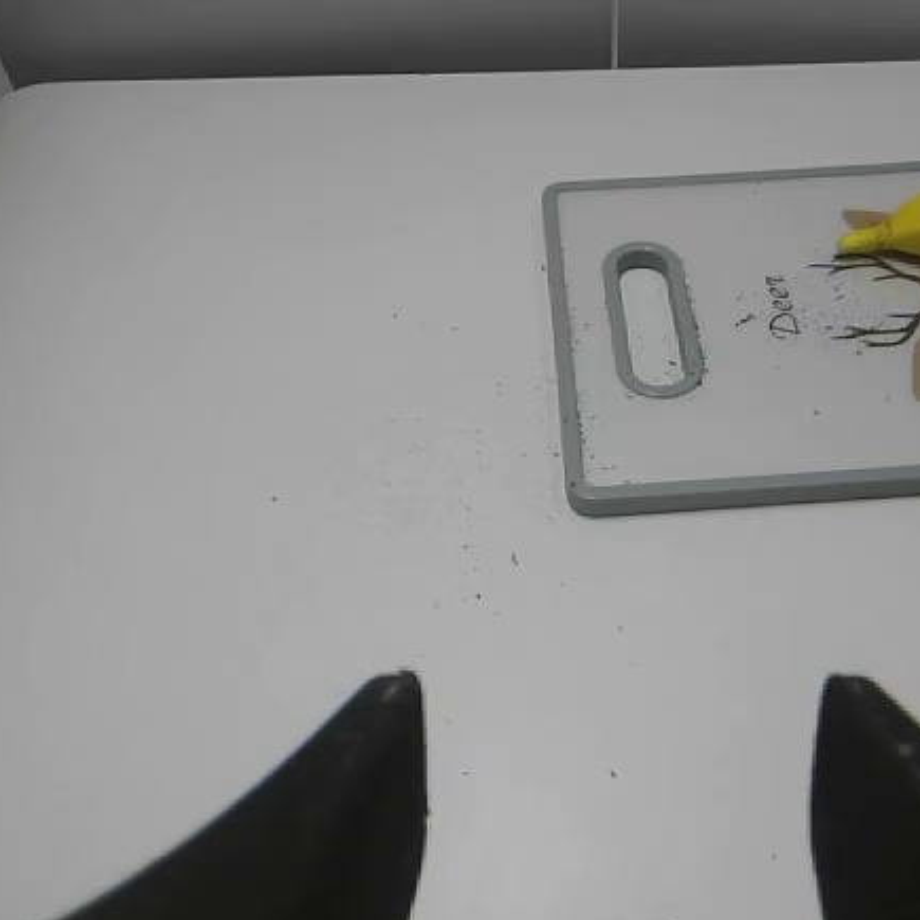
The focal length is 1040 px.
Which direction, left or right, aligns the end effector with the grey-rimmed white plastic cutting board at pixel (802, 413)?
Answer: Right
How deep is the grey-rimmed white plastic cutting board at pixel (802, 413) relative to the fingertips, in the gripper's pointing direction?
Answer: 34.0 cm
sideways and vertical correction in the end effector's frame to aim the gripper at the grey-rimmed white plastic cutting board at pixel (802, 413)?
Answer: 8.5 cm to the right, then 6.2 cm down
